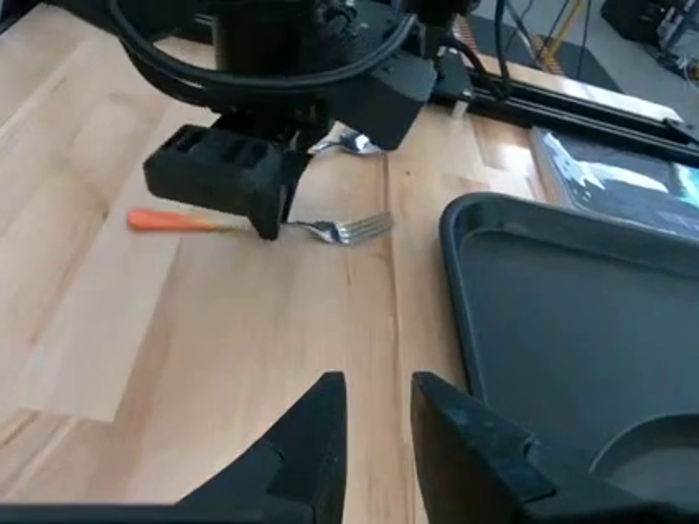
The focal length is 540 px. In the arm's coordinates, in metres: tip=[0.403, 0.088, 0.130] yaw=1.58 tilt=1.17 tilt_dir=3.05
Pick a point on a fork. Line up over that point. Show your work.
Fork: at (340, 233)
Spot straight below the gripper: below the image
Gap right in the image ≈ 0.024 m
Gap up in the image ≈ 0.230 m
Image right, in the arm's axes = (cos(yaw), sin(yaw)) = (cos(1.58), sin(1.58)) = (-0.009, 1.000)
Image up, in the arm's axes = (-sin(yaw), cos(yaw)) = (-1.000, -0.009)
Move = gap right × image right + gap up × image up = 0.024 × (-0.009, 1.000) + 0.230 × (-1.000, -0.009) = (-0.230, 0.022) m
New position = tip + move = (0.403, 0.088) + (-0.230, 0.022) = (0.173, 0.110) m
Distance to move = √((-0.230)² + 0.022²) = 0.231 m
Lined up before moving (within 0.02 m)? 0.231 ≥ 0.02, so no
